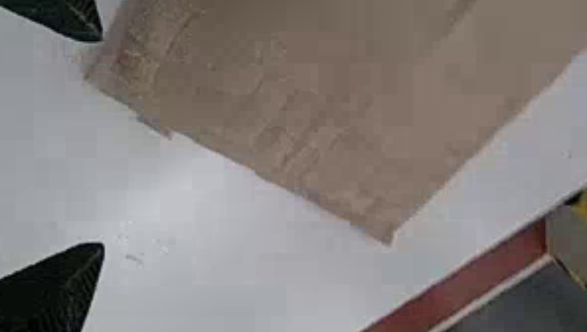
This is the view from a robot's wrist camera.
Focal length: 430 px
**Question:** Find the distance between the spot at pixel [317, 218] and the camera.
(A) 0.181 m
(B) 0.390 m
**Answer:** B

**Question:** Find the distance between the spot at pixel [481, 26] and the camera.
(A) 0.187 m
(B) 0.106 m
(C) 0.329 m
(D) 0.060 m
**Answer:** C

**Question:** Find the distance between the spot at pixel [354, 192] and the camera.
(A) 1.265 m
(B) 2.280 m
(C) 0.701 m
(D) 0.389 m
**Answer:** D

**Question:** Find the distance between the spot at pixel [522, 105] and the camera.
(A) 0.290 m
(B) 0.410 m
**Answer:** B

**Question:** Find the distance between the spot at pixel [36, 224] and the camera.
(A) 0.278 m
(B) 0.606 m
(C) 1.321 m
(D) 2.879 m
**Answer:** A

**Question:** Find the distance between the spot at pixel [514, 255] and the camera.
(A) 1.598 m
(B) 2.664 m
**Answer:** B

